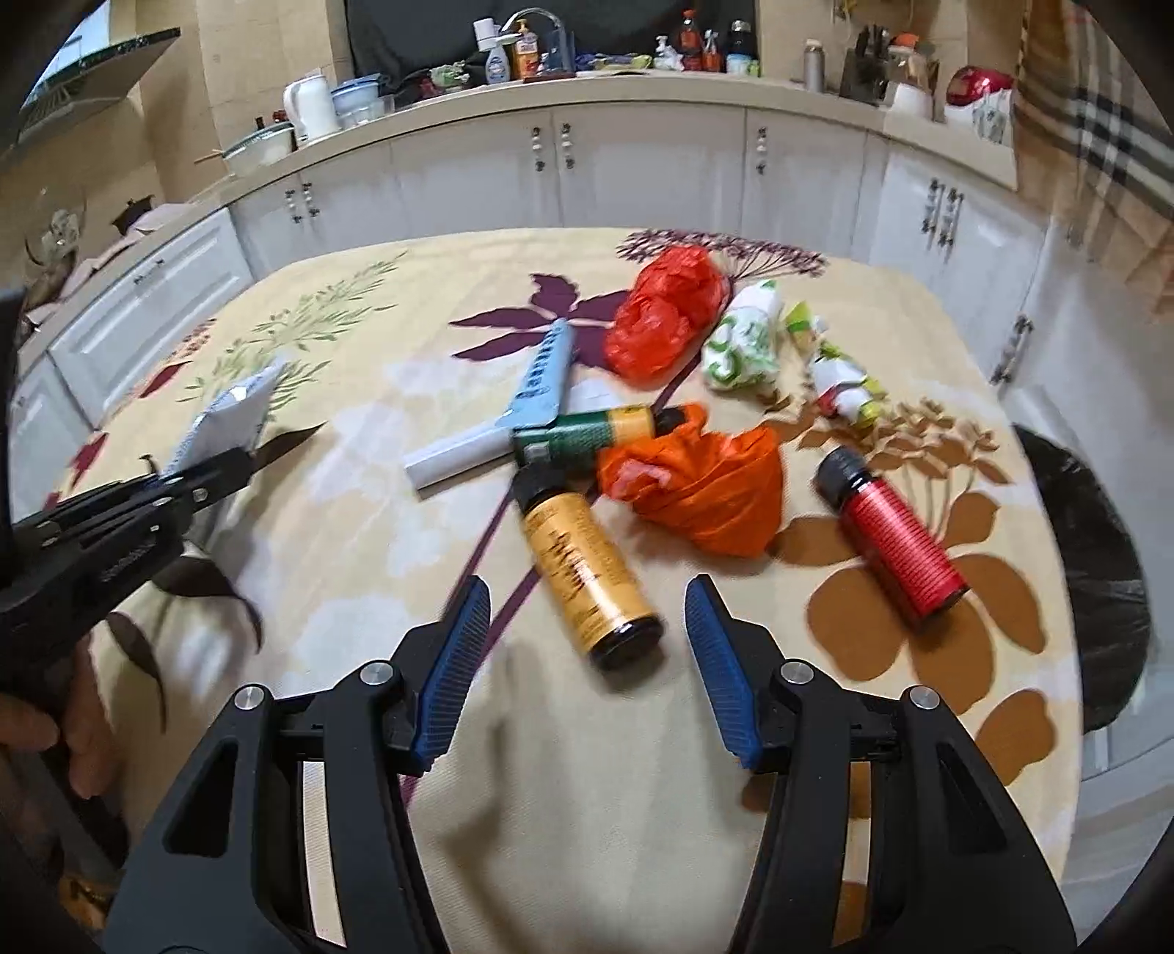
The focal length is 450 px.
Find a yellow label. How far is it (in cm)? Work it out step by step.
Location: (580, 564)
Endpoints: (550, 585), (615, 548)
Apparent size = √((615 − 550)² + (585 − 548)²) = 75 px
Real size ≈ 2.2 cm
Depth = focal length × real size ÷ apparent size = 450 × 2.2 ÷ 75 = 13.2 cm
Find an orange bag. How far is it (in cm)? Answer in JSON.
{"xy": [715, 488], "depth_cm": 13.0}
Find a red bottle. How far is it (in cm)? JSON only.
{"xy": [882, 528], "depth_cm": 12.6}
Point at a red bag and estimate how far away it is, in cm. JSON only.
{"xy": [679, 293], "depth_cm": 20.6}
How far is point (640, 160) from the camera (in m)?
0.853
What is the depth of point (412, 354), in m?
0.247
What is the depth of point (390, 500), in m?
0.174
